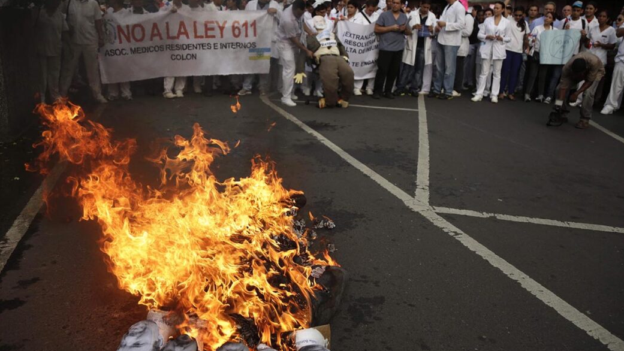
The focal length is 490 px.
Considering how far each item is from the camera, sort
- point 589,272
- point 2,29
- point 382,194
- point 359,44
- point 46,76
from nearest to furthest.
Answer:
point 589,272
point 382,194
point 2,29
point 46,76
point 359,44

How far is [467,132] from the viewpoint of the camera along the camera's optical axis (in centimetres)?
890

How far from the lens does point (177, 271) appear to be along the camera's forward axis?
10.7 feet

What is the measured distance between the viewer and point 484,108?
36.4 ft

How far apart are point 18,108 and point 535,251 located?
24.0 ft

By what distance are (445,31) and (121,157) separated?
8.10 metres

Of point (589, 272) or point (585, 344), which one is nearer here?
point (585, 344)

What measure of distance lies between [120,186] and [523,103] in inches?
391

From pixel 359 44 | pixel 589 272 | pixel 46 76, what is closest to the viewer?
pixel 589 272

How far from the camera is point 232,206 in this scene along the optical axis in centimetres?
411

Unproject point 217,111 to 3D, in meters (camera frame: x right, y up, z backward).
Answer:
(-1.84, 1.26, -9.58)

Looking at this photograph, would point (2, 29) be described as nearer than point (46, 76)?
Yes

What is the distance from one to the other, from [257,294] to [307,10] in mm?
9102

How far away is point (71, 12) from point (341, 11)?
288 inches

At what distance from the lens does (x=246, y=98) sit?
1105 centimetres

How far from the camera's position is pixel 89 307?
341 cm

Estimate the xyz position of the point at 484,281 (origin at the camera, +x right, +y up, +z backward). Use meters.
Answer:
(1.40, -0.86, -4.02)

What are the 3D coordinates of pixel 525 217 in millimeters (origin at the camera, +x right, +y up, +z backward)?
(2298, -454, -5334)

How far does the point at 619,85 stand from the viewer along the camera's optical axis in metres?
11.1

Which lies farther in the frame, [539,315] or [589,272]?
[589,272]

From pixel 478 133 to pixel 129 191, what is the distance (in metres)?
6.26

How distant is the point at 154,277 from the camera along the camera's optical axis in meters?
3.32

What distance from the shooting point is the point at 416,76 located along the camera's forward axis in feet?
40.3
